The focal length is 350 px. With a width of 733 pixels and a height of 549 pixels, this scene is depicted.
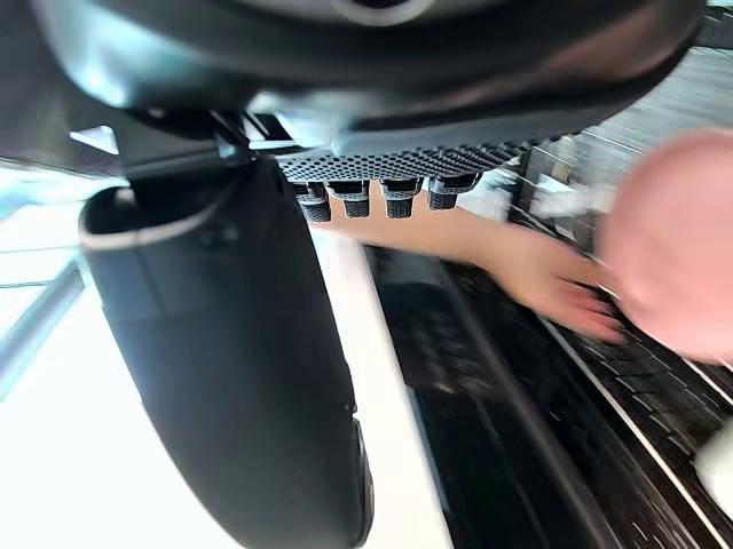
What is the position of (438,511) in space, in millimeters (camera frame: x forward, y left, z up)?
(214, -39, -142)

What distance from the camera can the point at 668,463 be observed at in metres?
0.29

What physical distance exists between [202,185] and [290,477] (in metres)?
0.05

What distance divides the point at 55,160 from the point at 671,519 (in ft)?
1.33

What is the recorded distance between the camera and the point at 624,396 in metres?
0.35

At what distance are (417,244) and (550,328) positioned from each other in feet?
0.68

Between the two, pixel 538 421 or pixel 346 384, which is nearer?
pixel 346 384

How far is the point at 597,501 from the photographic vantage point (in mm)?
264

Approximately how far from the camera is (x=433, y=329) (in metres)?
0.40

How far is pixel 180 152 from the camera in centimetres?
4.8

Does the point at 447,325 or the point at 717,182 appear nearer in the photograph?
the point at 717,182

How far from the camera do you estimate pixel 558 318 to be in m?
0.35

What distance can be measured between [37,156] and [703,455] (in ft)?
1.50

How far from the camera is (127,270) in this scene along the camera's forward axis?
0.152 feet

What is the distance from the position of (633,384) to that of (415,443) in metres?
0.27

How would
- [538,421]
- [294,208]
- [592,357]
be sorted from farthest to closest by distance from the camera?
[592,357]
[538,421]
[294,208]

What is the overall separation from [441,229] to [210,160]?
317 millimetres

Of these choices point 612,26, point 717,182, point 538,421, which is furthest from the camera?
point 538,421

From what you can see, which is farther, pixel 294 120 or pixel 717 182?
pixel 717 182

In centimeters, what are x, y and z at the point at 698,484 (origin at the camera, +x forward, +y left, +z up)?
(27.9, -26.6, -16.7)

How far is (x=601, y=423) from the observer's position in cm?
32.5

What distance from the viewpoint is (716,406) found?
1.086 feet

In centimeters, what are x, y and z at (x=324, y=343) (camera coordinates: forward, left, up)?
(6.7, 1.0, -1.2)
